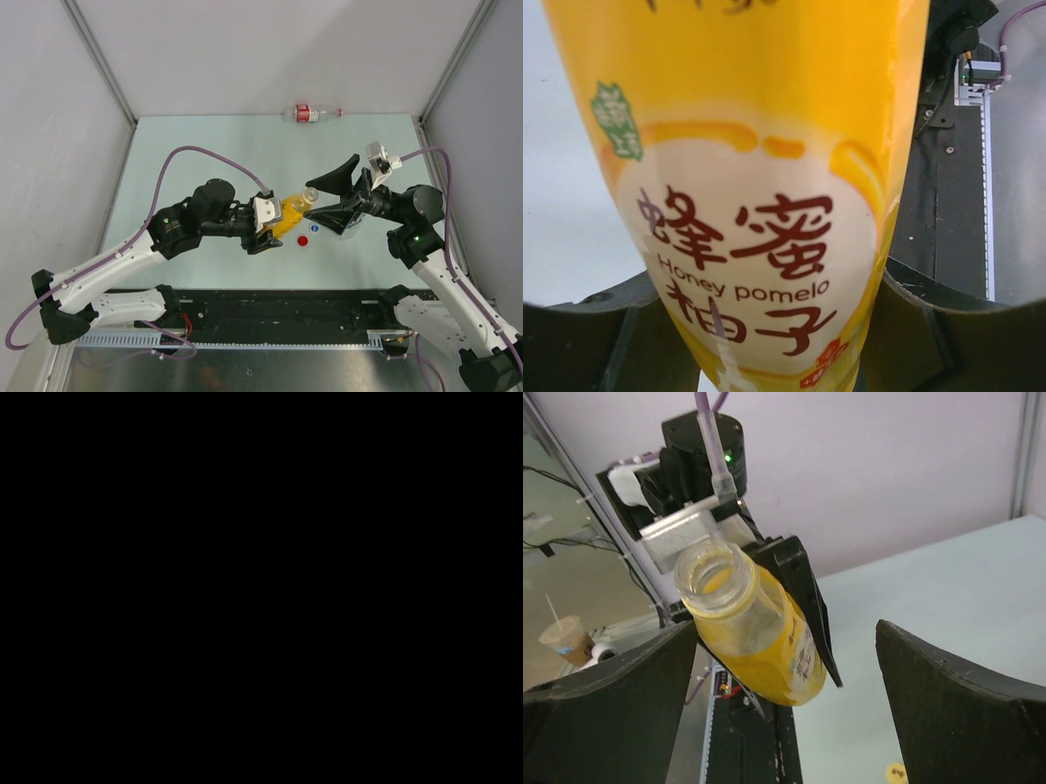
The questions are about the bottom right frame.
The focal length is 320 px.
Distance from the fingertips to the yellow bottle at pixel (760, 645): 1.8 cm.
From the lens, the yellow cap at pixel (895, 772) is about 43.0 cm away.
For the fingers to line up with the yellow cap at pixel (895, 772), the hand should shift 14.7 cm right.
